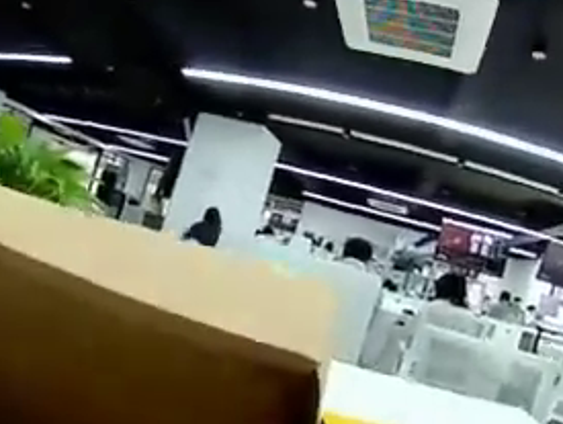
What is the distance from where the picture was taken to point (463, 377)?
1.064 metres

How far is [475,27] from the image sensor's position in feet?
7.184

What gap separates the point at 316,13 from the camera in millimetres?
2870

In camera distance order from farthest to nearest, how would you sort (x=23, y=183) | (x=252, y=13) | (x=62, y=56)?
(x=62, y=56) > (x=252, y=13) > (x=23, y=183)

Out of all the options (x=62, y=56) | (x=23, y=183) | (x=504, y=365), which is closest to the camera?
(x=23, y=183)

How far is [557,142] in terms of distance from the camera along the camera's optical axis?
3.467m

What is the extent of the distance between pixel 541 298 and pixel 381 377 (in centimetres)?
296.4

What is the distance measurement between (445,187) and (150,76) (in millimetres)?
3381

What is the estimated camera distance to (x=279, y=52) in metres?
3.580

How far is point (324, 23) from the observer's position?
297.0 cm

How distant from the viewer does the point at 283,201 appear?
4791mm

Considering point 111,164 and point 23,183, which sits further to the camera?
point 111,164

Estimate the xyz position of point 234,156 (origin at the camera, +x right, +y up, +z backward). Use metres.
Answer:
(-0.503, 0.592, -4.580)

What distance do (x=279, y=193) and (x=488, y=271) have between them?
2.451 metres

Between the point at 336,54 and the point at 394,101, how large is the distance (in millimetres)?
840

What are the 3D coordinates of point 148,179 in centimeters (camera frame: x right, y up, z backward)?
(-147.6, 36.6, -462.6)

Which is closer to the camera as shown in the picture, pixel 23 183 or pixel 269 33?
pixel 23 183

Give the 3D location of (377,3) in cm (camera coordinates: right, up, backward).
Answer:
(56.6, 124.6, -230.9)

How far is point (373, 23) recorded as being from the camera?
2553 millimetres

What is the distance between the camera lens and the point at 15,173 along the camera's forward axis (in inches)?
25.69

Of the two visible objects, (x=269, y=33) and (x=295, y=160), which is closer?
(x=269, y=33)

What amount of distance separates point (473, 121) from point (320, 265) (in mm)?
3181

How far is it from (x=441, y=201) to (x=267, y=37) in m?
2.477
